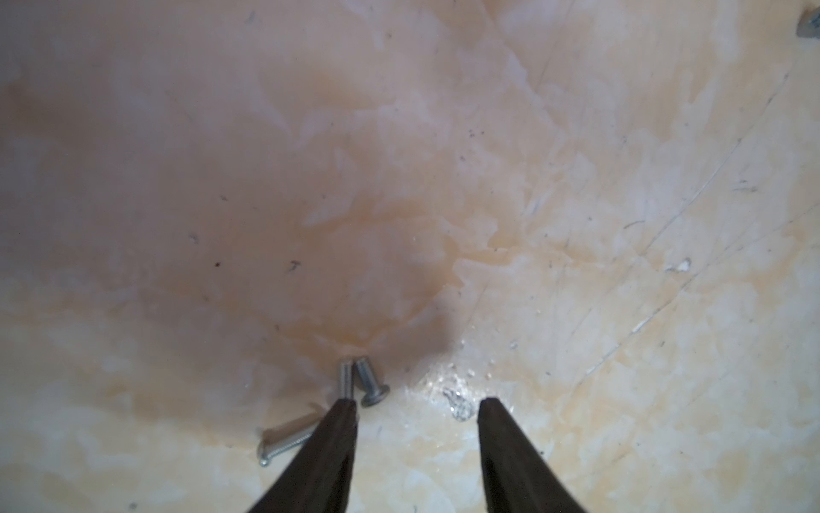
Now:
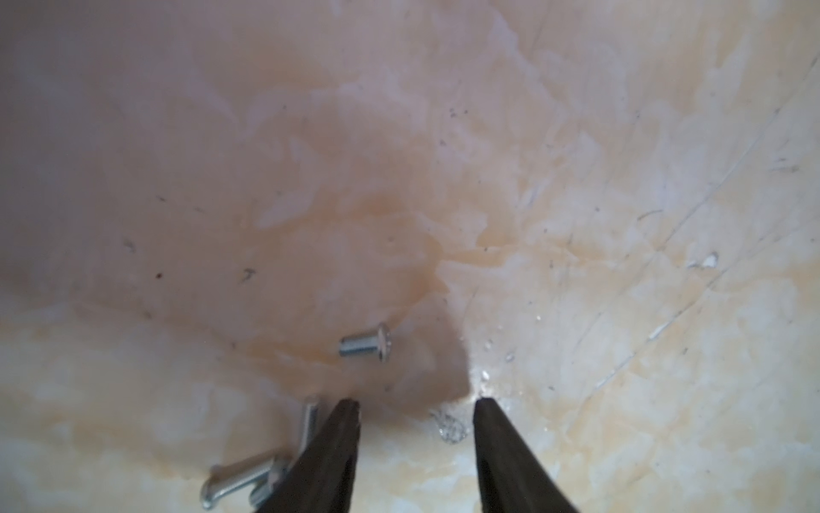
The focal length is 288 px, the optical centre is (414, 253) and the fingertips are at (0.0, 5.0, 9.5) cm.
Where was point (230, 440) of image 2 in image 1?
[270, 410]
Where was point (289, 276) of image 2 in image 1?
[328, 268]
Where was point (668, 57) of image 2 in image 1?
[650, 92]
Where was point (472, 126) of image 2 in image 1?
[488, 145]
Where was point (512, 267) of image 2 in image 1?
[517, 266]
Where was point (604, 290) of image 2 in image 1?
[595, 289]
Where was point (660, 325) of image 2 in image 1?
[641, 320]
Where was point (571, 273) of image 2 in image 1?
[567, 273]
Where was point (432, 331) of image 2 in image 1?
[448, 320]
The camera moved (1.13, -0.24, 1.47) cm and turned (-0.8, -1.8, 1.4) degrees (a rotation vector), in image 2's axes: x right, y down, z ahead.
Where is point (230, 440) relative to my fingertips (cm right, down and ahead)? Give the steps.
Match in image 1: (270, 410)
Lens distortion: small
Corrected for the turn = (270, 410) rotated by (0.8, 1.8, -1.4) degrees = (286, 406)
Shift in x = 286 - 230 = 56 px
Pixels from centre = 286 - 414 = -128 px
Depth = (focal length * move right - pixels from centre * move ahead) / shift = (288 * 1.13 - (-128) * 1.47) / 56 = (325.44 - (-188.16)) / 56 = 513.6 / 56 = 9.2 cm
Right of the camera ~ -5.9 cm
Down from the camera ~ 5.6 cm
From the fingertips = (right, down, depth) - fingertips = (-5.9, 5.6, 9.2) - (0.0, 5.0, 9.5) = (-5.9, 0.6, -0.3) cm
Would the fingertips close on that exact spot? no
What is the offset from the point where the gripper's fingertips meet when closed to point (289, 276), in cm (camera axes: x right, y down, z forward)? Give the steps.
Match in image 1: (328, 268)
Lens distortion: small
Corrected for the turn = (328, 268) rotated by (0.8, 1.8, -1.4) degrees = (338, 266)
Shift in x = 338 - 289 = 49 px
Pixels from centre = 338 - 414 = -76 px
Depth = (focal length * move right - pixels from centre * move ahead) / shift = (288 * 1.13 - (-76) * 1.47) / 49 = (325.44 - (-111.72)) / 49 = 437.16 / 49 = 8.9 cm
Right of the camera = (x - centre x) * depth / focal length = (289 - 414) * 8.9 / 288 = -3.9 cm
Down from the camera = (y - centre y) * depth / focal length = (276 - 253) * 8.9 / 288 = 0.7 cm
From the fingertips = (right, down, depth) - fingertips = (-3.9, 0.7, 8.9) - (0.0, 5.0, 9.5) = (-3.9, -4.3, -0.6) cm
Would the fingertips close on that exact spot? no
